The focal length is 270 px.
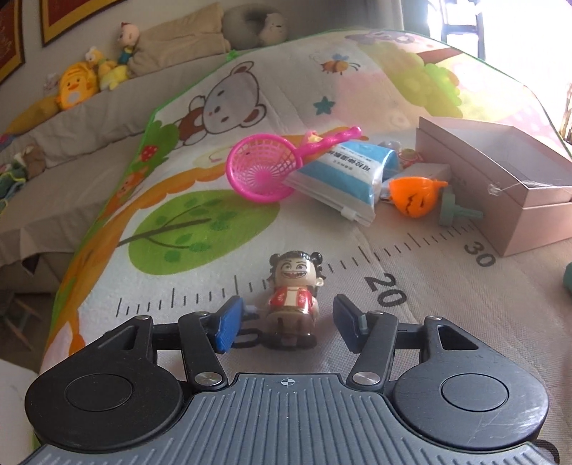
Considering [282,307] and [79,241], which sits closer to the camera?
[282,307]

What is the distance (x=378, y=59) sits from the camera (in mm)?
456

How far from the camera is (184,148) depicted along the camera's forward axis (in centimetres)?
58.4

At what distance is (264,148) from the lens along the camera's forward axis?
1.002 feet

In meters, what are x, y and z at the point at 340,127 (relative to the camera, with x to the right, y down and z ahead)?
(0.102, -0.207, 0.475)

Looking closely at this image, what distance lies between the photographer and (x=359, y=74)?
462 millimetres

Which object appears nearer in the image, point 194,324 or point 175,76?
point 194,324

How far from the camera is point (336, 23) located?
0.98 m

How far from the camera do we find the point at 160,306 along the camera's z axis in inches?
6.95

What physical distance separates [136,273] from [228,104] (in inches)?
20.34

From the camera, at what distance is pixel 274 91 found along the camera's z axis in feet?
1.76

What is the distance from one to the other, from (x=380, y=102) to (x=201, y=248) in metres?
0.44

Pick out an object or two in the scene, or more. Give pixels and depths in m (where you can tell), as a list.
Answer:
- orange toy [414, 196]: 0.207 m
- pink toy net [262, 169]
- blue tissue pack [344, 179]: 0.226 m
- small doll figurine [293, 301]: 0.137 m
- box [500, 192]: 0.166 m

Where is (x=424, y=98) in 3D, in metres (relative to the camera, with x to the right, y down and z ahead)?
(0.272, -0.272, 0.428)

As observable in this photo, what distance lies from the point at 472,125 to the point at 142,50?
1284 mm

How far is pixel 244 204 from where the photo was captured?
0.28 meters

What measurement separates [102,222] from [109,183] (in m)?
0.23

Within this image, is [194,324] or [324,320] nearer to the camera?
[194,324]
